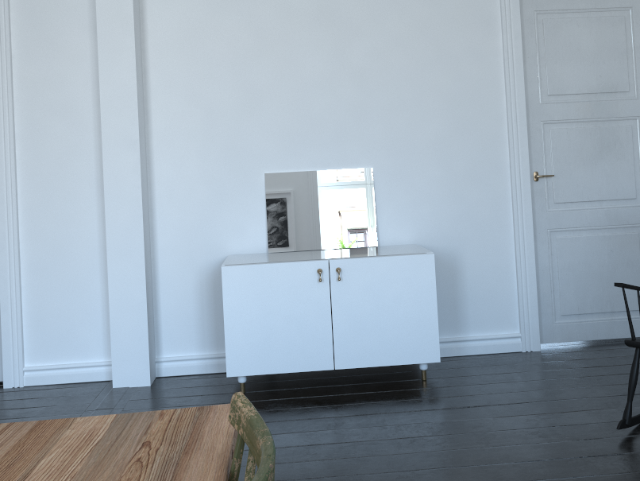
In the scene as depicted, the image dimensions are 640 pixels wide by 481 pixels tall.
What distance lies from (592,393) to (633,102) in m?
2.02

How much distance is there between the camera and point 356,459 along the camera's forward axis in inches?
121

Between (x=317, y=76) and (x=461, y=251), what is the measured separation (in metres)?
1.47

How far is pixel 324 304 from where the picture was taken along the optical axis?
3.99m

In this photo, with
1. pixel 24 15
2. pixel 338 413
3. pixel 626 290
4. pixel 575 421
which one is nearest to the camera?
pixel 575 421

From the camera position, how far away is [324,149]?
4465mm

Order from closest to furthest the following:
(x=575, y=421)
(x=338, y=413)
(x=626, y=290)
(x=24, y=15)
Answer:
1. (x=575, y=421)
2. (x=338, y=413)
3. (x=24, y=15)
4. (x=626, y=290)

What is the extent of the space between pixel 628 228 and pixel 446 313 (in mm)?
1360

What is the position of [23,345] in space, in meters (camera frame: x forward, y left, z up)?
(4.47, 1.85, -0.64)

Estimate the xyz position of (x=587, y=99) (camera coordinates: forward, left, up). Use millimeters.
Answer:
(4587, -1788, 937)

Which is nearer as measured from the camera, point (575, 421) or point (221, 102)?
point (575, 421)

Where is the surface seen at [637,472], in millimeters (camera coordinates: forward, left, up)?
(2810, -1222, -884)

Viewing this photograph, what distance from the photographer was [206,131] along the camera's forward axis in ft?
14.5

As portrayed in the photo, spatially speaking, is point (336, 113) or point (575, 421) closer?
point (575, 421)

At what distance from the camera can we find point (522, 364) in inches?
171

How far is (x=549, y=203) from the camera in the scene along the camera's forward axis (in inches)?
183

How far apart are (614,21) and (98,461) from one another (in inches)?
174

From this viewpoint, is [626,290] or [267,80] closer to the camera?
[267,80]

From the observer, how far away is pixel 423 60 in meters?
4.45

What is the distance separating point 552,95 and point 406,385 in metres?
2.13

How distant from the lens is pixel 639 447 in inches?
120

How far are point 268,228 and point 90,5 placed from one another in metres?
1.81

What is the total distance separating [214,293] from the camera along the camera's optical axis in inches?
178
